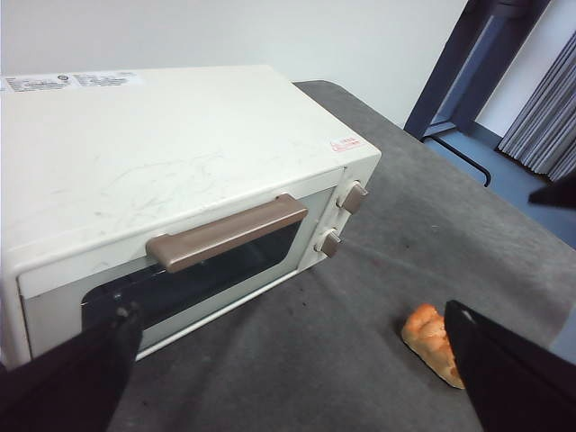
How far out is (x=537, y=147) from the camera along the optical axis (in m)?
3.06

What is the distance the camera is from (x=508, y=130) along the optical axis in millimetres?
3224

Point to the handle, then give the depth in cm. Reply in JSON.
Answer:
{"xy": [227, 232], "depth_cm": 30.2}

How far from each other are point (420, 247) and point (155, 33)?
590mm

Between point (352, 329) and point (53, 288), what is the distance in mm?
361

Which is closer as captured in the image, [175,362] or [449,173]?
[175,362]

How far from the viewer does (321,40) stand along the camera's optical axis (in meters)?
1.05

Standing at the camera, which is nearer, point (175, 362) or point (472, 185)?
point (175, 362)

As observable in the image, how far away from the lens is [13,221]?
0.778ft

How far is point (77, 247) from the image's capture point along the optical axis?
24.0cm

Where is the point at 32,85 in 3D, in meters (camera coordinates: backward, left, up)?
(-0.343, 0.219, 0.110)

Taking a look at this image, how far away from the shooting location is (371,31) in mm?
1174

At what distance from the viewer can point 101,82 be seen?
0.38 metres

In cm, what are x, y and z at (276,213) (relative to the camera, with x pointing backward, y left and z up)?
(-33.5, 1.5, 0.2)

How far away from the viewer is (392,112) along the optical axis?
160.1 cm

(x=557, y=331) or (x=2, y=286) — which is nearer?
(x=2, y=286)

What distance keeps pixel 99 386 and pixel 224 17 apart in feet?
2.71

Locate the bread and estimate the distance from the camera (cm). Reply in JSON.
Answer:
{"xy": [434, 342], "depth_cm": 49.0}

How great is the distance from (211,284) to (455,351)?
0.33 metres
